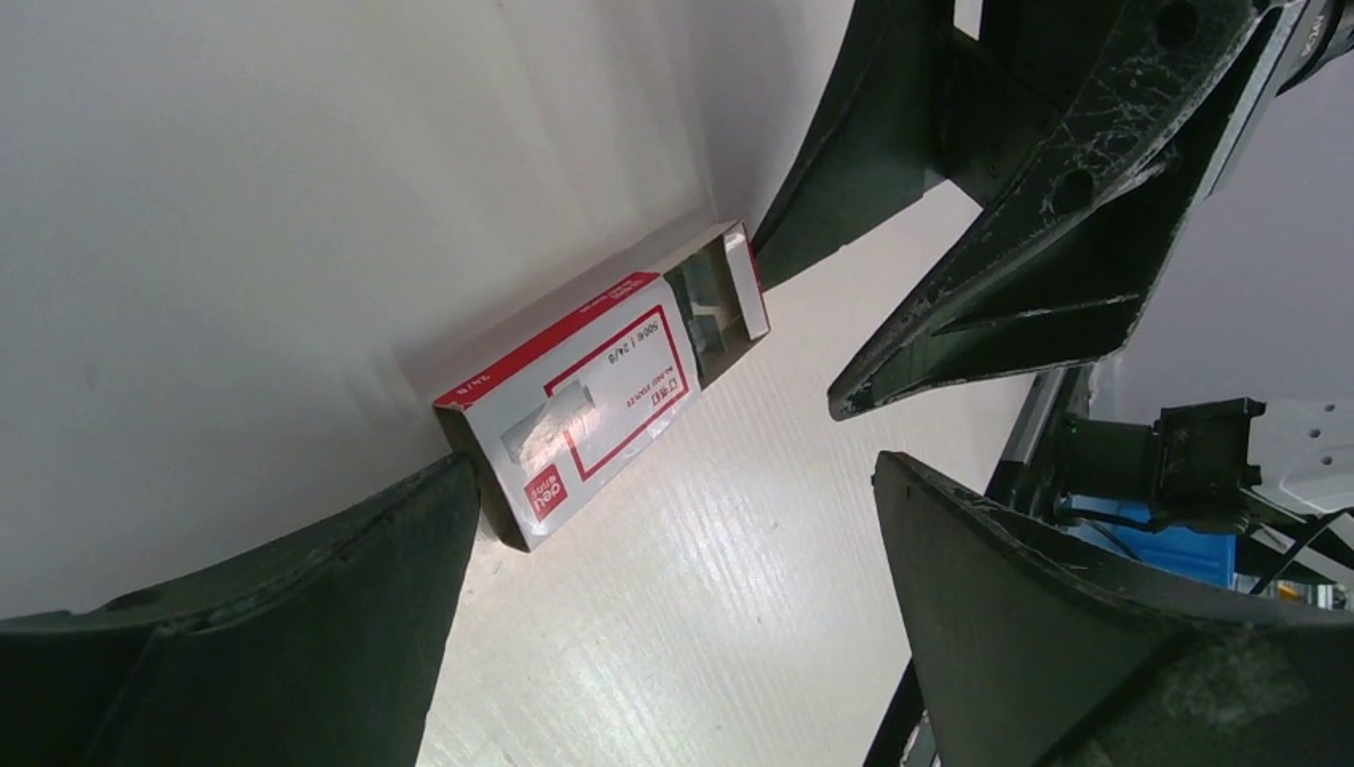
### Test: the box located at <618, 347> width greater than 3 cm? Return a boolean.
True

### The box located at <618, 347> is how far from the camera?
~17.1 cm

